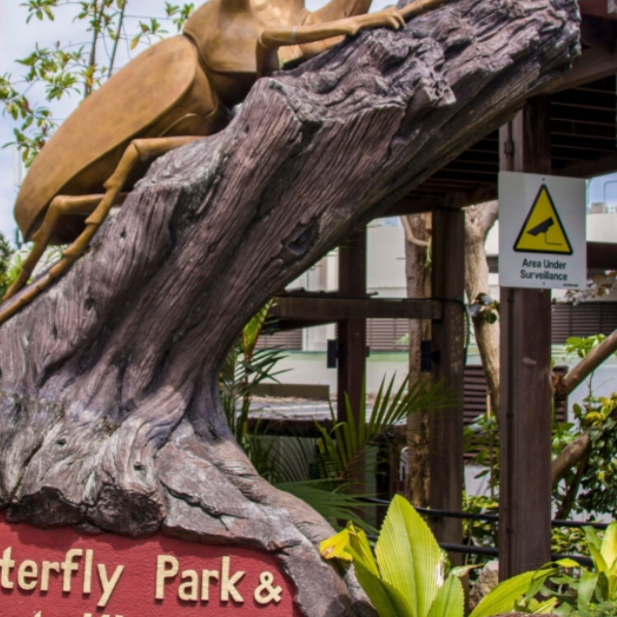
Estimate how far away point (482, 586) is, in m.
6.484
